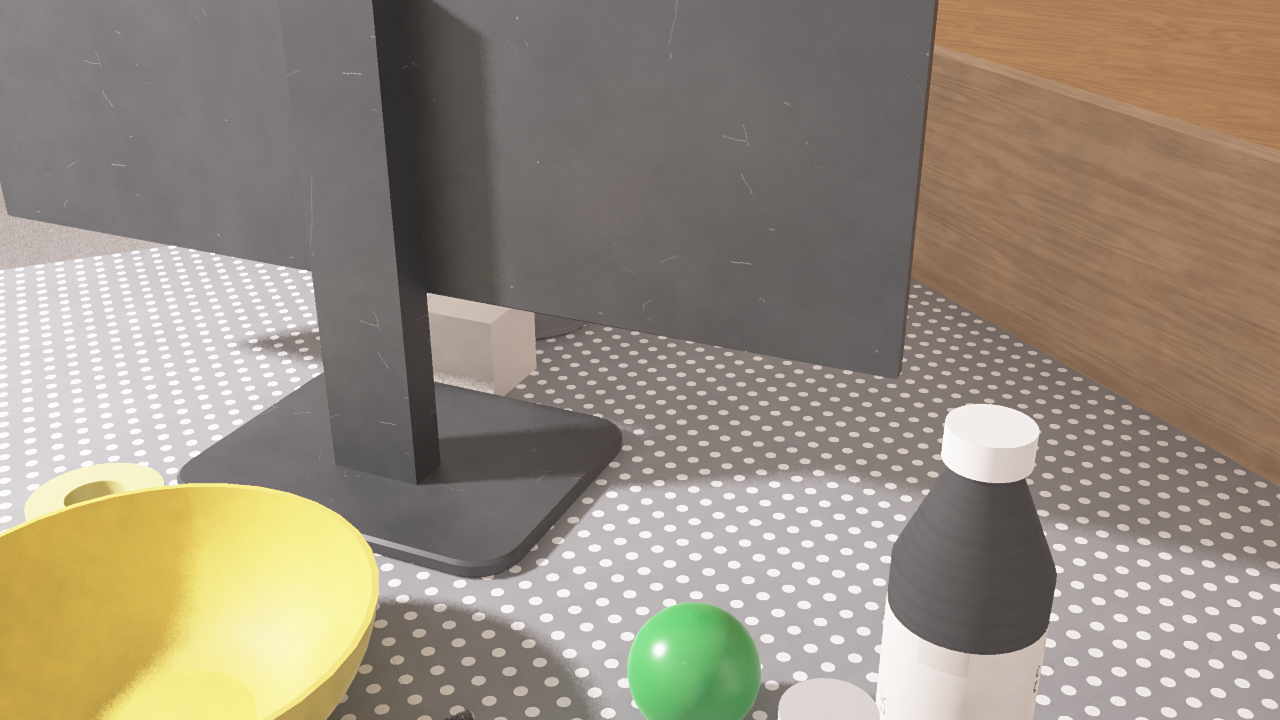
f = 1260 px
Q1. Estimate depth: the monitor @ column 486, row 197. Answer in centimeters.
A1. 64 cm

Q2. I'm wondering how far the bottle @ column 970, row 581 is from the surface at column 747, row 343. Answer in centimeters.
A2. 22 cm

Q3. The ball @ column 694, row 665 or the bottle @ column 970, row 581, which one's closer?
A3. The bottle

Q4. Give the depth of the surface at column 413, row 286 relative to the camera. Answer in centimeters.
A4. 66 cm

